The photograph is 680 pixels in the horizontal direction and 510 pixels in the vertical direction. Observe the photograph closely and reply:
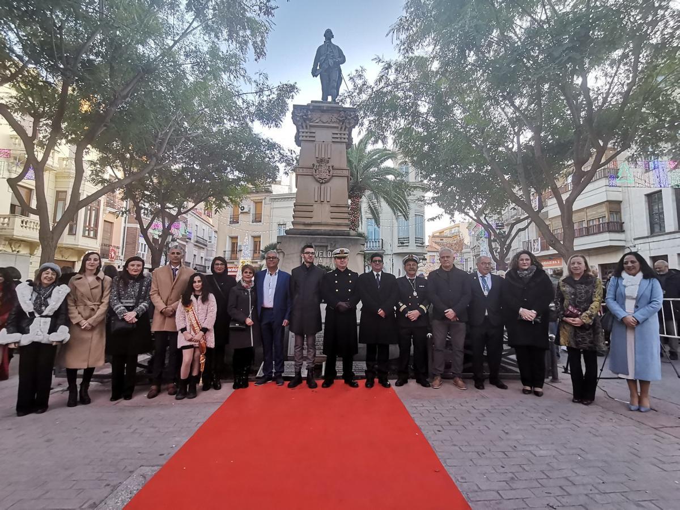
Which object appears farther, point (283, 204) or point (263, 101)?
point (283, 204)

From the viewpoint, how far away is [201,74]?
9398 mm

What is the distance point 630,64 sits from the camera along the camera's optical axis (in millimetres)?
8398

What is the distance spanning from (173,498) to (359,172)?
1585cm

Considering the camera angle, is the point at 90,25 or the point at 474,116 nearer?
the point at 90,25

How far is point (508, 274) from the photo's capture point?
5406mm

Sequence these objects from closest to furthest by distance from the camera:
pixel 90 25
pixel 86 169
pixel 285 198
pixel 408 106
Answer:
1. pixel 90 25
2. pixel 408 106
3. pixel 86 169
4. pixel 285 198

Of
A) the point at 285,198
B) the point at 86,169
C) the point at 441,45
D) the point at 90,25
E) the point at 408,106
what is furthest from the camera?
the point at 285,198

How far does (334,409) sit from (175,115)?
9.11 metres

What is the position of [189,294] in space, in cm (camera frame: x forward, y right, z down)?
(489, -204, 54)

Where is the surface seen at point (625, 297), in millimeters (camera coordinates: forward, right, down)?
(4711, 3732, 560)

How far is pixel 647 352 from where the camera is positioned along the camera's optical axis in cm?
446

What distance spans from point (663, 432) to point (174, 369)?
5896 millimetres

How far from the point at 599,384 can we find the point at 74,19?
11464mm

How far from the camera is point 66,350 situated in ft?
15.2

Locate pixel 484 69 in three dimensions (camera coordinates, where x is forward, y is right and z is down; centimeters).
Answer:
(876, 352, -451)

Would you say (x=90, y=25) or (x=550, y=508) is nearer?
(x=550, y=508)

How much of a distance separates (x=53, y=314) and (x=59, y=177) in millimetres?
21696

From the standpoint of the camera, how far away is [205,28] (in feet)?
29.2

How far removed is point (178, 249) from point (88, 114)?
22.4 ft

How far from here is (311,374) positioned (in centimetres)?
528

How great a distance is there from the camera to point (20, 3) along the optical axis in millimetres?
6172

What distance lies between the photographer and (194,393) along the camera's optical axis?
4.85 m
